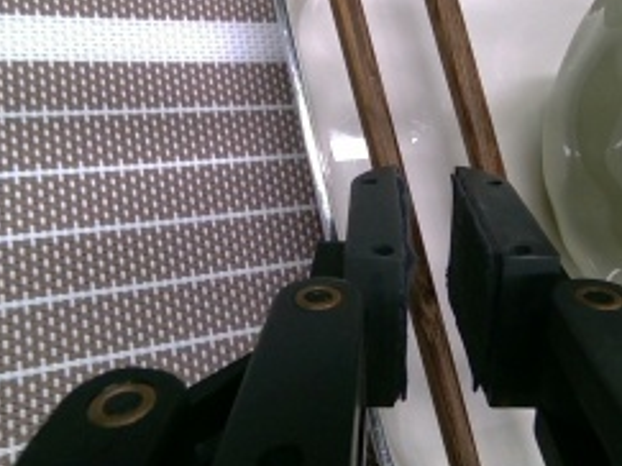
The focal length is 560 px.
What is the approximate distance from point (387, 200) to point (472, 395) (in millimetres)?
60

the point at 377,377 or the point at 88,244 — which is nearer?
the point at 377,377

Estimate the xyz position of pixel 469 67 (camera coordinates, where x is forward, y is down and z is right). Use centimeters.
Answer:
(12.0, -3.7, 3.6)

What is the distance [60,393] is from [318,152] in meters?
0.065

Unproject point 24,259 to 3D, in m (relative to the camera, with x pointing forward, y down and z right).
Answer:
(0.112, 0.005, -0.053)

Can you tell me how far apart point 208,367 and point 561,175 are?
3.33 inches

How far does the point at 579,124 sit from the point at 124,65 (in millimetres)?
98

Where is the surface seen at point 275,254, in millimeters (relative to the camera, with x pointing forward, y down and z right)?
(125, 5, -7)

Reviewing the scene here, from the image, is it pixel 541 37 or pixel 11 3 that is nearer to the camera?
pixel 11 3

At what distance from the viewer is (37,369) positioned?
107 mm

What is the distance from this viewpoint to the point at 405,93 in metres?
0.140

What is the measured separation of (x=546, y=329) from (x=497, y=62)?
0.327ft

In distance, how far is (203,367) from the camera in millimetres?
115

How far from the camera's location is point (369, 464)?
0.389 ft

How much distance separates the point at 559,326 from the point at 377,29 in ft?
0.328

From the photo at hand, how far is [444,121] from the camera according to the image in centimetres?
14.1

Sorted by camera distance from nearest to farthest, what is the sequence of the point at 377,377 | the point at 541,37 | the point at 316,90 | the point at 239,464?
the point at 239,464
the point at 377,377
the point at 316,90
the point at 541,37

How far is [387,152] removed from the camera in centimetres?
10.8

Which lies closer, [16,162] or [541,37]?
[16,162]

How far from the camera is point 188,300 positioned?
11.8 cm

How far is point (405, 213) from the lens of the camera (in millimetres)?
91

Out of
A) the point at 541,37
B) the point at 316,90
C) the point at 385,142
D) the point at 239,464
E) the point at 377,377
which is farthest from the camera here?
the point at 541,37

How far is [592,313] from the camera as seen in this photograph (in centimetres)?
6.6
